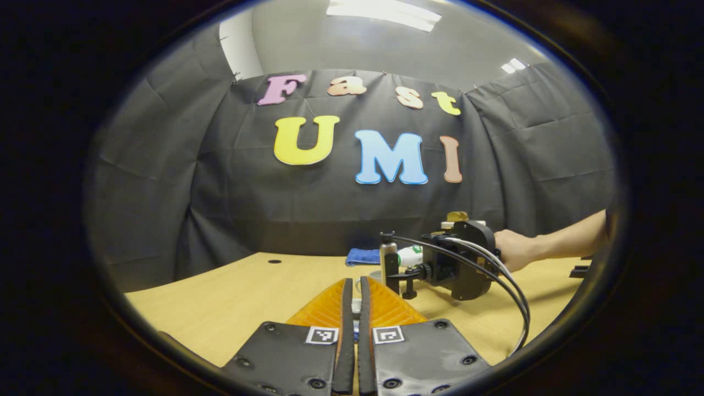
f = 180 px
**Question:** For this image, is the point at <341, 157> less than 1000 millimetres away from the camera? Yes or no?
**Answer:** yes

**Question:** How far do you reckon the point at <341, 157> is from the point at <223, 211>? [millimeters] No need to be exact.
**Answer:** ~682 millimetres

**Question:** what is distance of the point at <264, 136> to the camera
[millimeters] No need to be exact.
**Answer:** ~783 millimetres

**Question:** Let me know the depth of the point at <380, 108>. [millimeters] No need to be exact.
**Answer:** ~879 millimetres

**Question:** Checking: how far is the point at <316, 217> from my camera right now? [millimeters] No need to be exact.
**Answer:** ~783 millimetres

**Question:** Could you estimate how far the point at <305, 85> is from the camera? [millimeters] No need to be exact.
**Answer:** ~865 millimetres

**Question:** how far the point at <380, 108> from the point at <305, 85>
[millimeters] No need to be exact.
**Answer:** ~523 millimetres

